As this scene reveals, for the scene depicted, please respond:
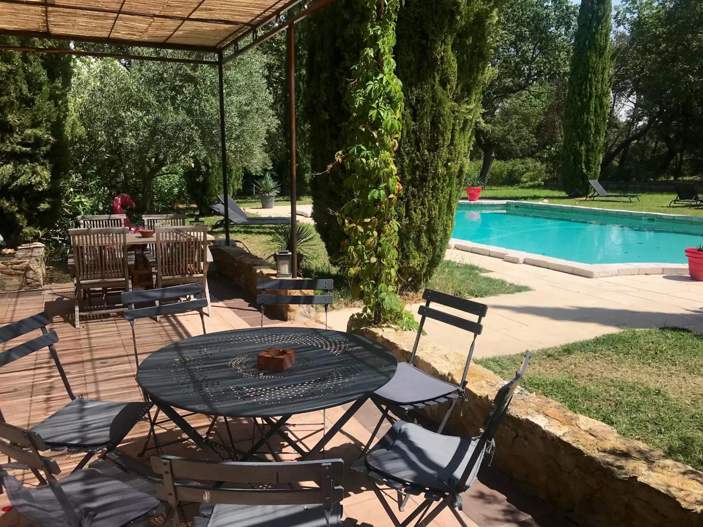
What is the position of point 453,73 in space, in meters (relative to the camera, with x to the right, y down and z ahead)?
(1.16, -2.15, 5.97)

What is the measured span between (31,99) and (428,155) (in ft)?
17.5

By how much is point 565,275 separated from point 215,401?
21.6ft

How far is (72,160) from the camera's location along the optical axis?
9.73m

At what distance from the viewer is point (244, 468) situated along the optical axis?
1383 mm

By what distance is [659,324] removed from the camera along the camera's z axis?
513 centimetres

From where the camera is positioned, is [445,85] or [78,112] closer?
[445,85]

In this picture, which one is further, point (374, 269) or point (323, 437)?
point (374, 269)

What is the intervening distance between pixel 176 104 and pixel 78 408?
9.02 metres

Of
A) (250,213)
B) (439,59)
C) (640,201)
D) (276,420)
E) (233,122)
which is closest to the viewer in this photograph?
(276,420)

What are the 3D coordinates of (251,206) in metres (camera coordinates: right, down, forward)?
(-3.23, -1.85, 17.03)

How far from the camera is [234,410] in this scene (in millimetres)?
1965

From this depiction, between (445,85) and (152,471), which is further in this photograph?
(445,85)

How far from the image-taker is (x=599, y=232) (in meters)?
13.9

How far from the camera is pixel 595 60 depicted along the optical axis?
18.6 meters

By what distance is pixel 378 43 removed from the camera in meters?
3.81

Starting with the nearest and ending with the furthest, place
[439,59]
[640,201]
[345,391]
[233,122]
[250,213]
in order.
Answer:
[345,391]
[439,59]
[233,122]
[250,213]
[640,201]

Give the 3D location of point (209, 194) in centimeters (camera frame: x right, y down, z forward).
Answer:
(-405, -197, 1505)

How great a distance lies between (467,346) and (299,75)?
11.6 meters

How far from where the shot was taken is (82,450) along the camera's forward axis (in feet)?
7.13

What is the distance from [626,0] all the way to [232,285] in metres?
26.9

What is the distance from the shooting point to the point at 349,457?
2867mm

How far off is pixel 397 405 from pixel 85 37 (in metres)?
5.91
